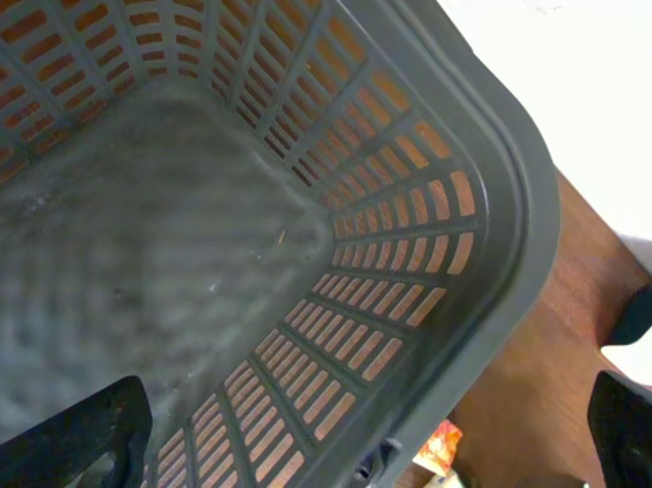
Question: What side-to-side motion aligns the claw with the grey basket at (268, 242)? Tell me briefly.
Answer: Should be 0.098 metres to the left.

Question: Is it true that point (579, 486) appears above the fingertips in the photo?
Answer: No.

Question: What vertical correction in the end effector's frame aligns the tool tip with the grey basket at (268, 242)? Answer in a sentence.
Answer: It's 0.114 metres down.

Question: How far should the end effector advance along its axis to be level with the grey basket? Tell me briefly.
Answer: 0.308 metres or so.

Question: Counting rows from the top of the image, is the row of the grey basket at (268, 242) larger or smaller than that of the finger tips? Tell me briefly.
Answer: The row number is smaller for the grey basket at (268, 242).

